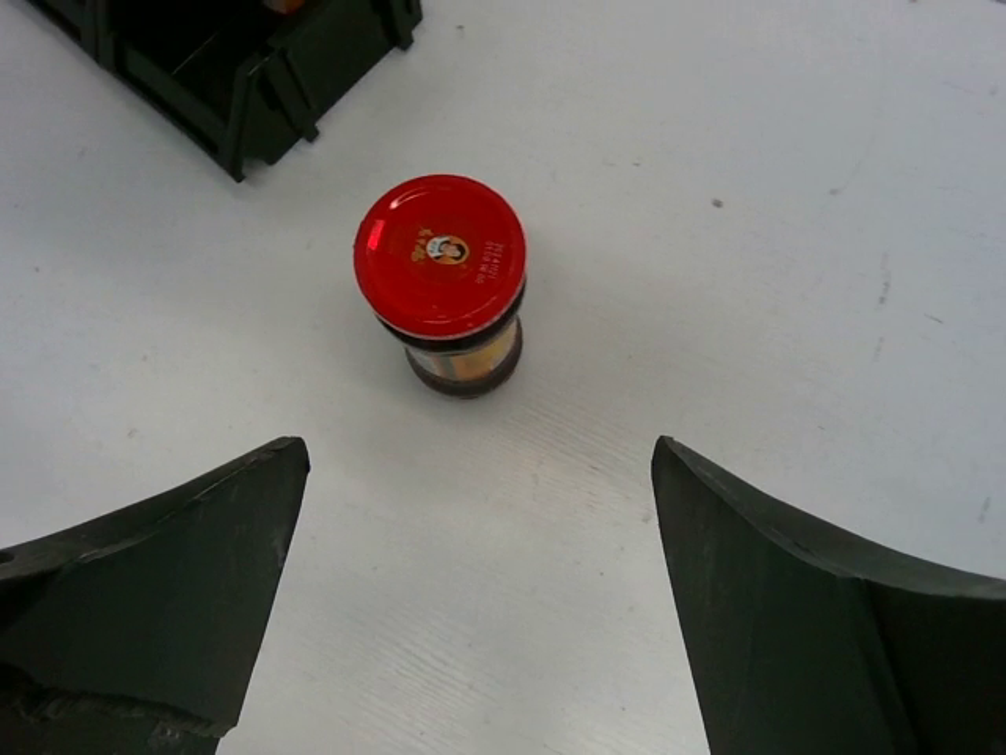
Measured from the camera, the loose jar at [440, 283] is 22.9 cm away.
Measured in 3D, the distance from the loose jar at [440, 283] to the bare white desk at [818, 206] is 27.5 cm.
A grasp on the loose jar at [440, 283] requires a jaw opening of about 6.2 cm.
